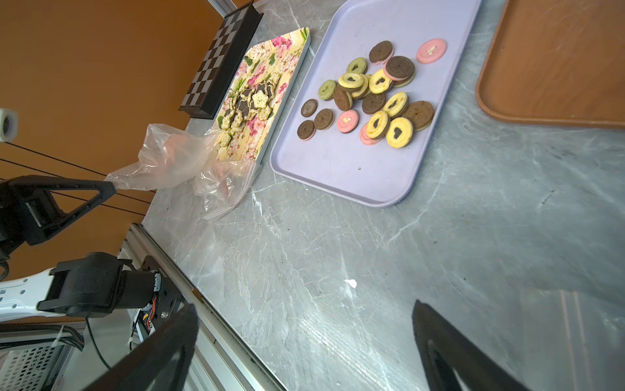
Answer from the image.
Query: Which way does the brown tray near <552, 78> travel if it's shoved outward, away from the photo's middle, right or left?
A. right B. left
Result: A
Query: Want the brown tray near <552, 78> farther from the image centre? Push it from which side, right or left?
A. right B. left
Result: B
